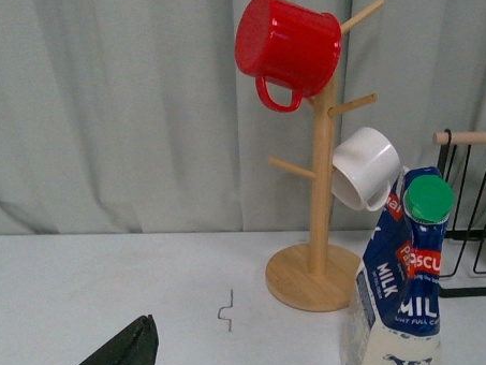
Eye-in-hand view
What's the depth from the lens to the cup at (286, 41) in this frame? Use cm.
33.1 centimeters from the camera.
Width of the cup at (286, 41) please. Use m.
It measures about 0.088 meters.
